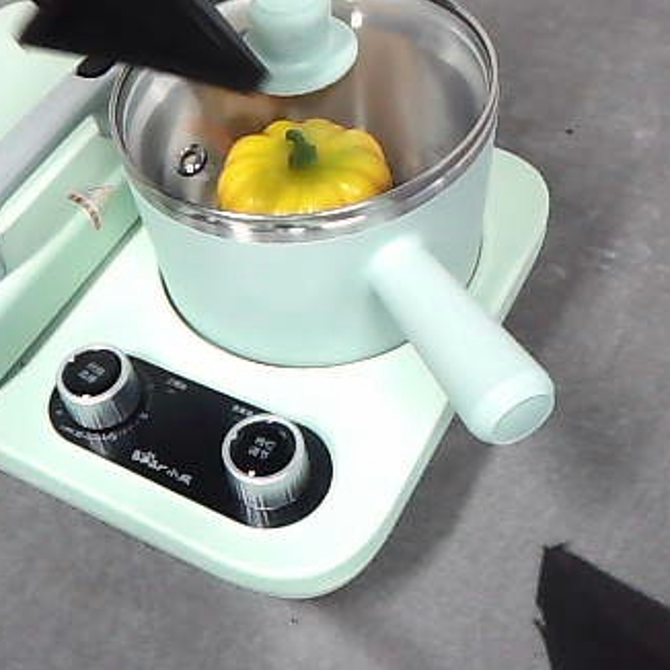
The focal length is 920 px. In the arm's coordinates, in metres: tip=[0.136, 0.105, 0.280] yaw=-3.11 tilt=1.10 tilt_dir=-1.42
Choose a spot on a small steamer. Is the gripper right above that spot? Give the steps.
Small steamer: at (317, 270)
Spot straight below the gripper: below the image
Offset right in the image ≈ 0.007 m
Offset up in the image ≈ 0.198 m
Image right, in the arm's axes = (cos(yaw), sin(yaw)) = (cos(-3.11), sin(-3.11)) = (-1.000, -0.032)
Image up, in the arm's axes = (-sin(yaw), cos(yaw)) = (0.032, -1.000)
Move = offset right × image right + offset up × image up = 0.007 × (-1.000, -0.032) + 0.198 × (0.032, -1.000) = (-0.001, -0.198) m
Goal = tip + move = (0.136, 0.105) + (-0.001, -0.198) = (0.135, -0.093) m
Distance to move = √((-0.001)² + (-0.198)²) = 0.198 m
Lined up (within 0.02 m)? 0.198 ≥ 0.02, so no
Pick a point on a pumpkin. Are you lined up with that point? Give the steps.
Pumpkin: at (305, 171)
Spot straight below the gripper: below the image
Offset right in the image ≈ 0.005 m
Offset up in the image ≈ 0.266 m
Image right, in the arm's axes = (cos(yaw), sin(yaw)) = (cos(-3.11), sin(-3.11)) = (-1.000, -0.032)
Image up, in the arm's axes = (-sin(yaw), cos(yaw)) = (0.032, -1.000)
Move = offset right × image right + offset up × image up = 0.005 × (-1.000, -0.032) + 0.266 × (0.032, -1.000) = (0.004, -0.266) m
Goal = tip + move = (0.136, 0.105) + (0.004, -0.266) = (0.140, -0.161) m
Distance to move = √(0.004² + (-0.266)²) = 0.266 m
Lined up (within 0.02 m)? 0.266 ≥ 0.02, so no
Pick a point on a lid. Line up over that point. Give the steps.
Lid: at (368, 85)
Spot straight below the gripper: below the image
Offset right in the image ≈ 0.037 m
Offset up in the image ≈ 0.299 m
Image right, in the arm's axes = (cos(yaw), sin(yaw)) = (cos(-3.11), sin(-3.11)) = (-1.000, -0.032)
Image up, in the arm's axes = (-sin(yaw), cos(yaw)) = (0.032, -1.000)
Move = offset right × image right + offset up × image up = 0.037 × (-1.000, -0.032) + 0.299 × (0.032, -1.000) = (-0.027, -0.300) m
Goal = tip + move = (0.136, 0.105) + (-0.027, -0.300) = (0.109, -0.195) m
Distance to move = √((-0.027)² + (-0.300)²) = 0.301 m
Lined up already (within 0.02 m)? 0.301 ≥ 0.02, so no
